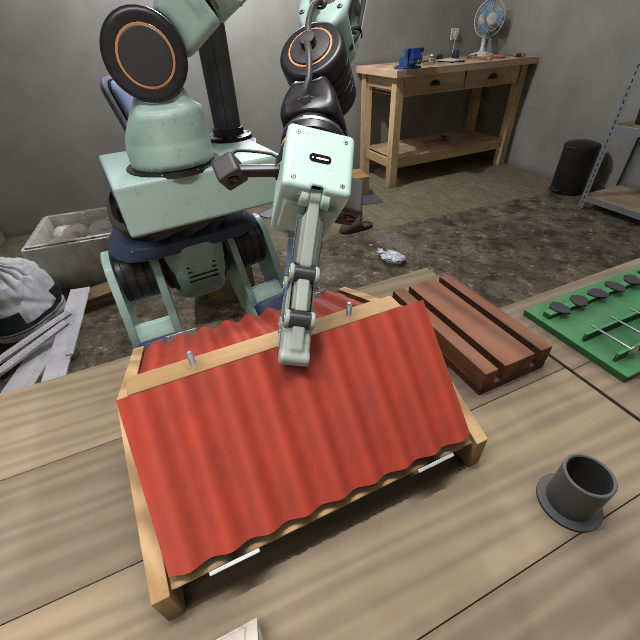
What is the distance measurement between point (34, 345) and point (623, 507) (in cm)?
210.5

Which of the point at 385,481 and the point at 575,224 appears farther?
the point at 575,224

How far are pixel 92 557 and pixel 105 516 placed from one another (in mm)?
36

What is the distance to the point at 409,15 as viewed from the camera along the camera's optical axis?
10.086 feet

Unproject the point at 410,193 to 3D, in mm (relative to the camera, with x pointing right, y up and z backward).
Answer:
(778, 1088, -3154)

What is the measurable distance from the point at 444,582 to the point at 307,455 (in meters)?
0.156

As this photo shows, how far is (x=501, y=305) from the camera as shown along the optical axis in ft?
6.146

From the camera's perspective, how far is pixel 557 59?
2.978 m

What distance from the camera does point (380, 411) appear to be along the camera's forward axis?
334 millimetres

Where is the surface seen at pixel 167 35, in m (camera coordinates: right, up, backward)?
(-0.198, 0.370, -0.477)

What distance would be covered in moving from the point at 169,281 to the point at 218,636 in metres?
0.627

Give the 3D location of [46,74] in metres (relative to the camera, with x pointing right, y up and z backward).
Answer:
(-1.774, 1.593, -2.379)

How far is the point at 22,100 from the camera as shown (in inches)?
94.51

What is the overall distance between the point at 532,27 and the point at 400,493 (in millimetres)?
4148

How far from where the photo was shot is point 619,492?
361 mm

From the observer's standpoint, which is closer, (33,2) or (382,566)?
(382,566)

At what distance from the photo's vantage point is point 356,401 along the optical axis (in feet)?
1.094

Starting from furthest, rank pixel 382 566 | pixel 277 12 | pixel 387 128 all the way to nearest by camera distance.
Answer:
pixel 387 128, pixel 277 12, pixel 382 566

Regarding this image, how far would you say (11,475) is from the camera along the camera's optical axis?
403 mm

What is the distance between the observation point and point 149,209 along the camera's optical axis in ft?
1.844

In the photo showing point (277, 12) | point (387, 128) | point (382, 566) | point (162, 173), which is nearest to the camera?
point (382, 566)

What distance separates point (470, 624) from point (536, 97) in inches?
160.32

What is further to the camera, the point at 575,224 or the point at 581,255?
the point at 575,224
